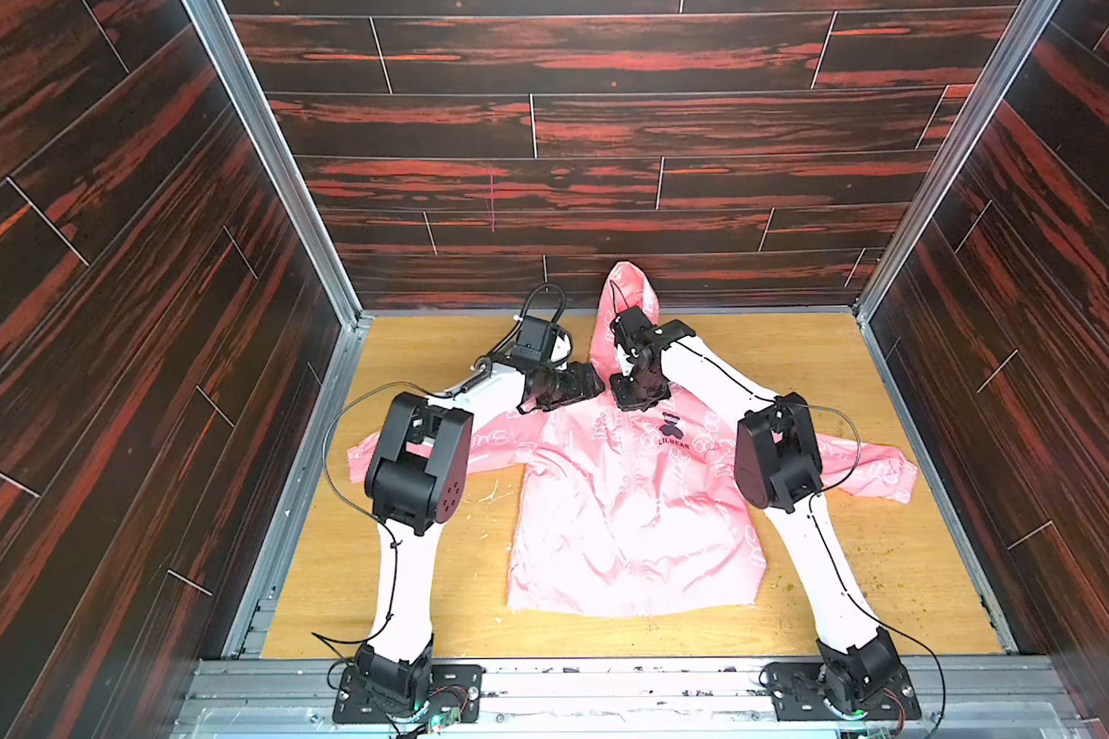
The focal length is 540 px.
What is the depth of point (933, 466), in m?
1.036
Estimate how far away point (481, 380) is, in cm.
69.0
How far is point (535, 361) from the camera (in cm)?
83.7
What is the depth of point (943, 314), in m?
0.984
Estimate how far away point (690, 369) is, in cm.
73.7
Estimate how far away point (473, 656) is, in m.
0.794
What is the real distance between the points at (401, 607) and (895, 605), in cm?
73.2
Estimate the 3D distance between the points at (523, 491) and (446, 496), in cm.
37.2
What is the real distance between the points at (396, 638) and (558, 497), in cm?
35.4
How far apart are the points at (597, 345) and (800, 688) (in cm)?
68.0
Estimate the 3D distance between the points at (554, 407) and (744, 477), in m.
0.378
